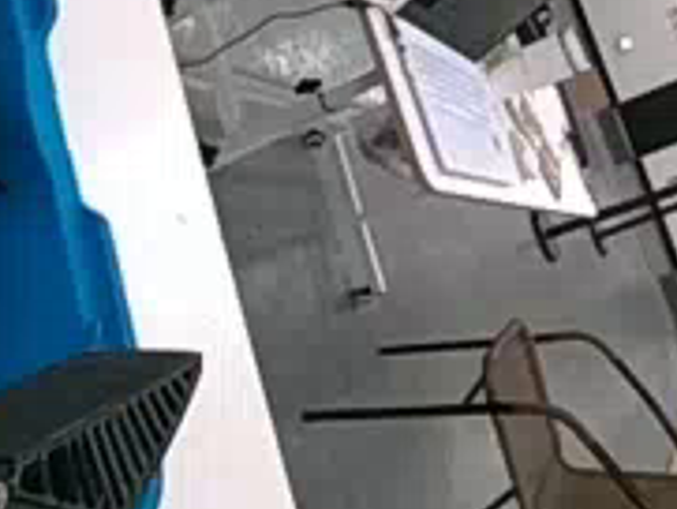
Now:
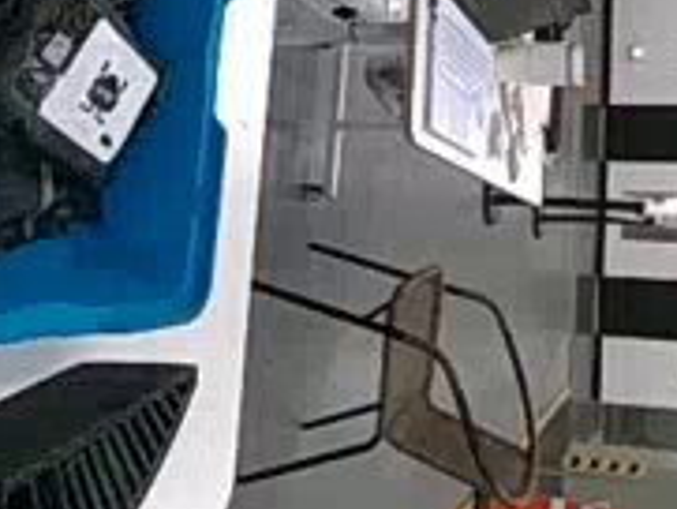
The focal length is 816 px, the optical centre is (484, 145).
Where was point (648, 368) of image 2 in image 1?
out of view
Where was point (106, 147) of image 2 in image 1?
out of view
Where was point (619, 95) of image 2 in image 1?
[624, 91]
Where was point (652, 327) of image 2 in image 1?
out of view
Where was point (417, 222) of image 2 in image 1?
[480, 286]
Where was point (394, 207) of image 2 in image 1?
[452, 280]
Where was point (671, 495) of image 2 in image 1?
out of view
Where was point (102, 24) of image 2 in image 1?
out of view
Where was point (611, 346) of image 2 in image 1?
out of view
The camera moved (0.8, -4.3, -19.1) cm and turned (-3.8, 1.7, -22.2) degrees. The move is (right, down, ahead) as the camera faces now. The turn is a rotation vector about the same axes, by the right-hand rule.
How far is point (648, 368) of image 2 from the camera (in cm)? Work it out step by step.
Same point in image 1: out of view, so can't triangulate
Estimated depth ≈ 920.5 cm
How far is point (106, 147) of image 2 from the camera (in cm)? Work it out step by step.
Same point in image 1: out of view, so can't triangulate
Estimated depth ≈ 43.1 cm
